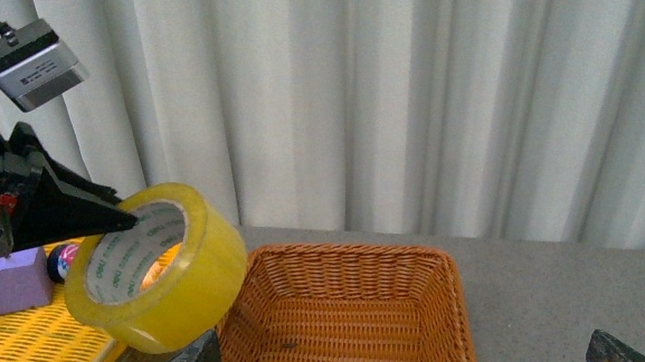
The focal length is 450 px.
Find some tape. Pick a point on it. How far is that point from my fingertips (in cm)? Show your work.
Where the fingertips would meet: pixel (393, 341), depth: about 10.0 cm
Tape: pixel (158, 318), depth: about 26.0 cm
Forward = object depth - fingertip depth = 26.0 - 10.0 = 16.0 cm
Right of the fingertips: about -12.5 cm
Down from the fingertips: about 2.3 cm
Distance = sqrt(forward^2 + right^2 + down^2) = sqrt(16.0^2 + (-12.5)^2 + 2.3^2) = 20.4 cm
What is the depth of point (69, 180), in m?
0.30
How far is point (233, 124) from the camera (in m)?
0.65
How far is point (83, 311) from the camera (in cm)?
26.9
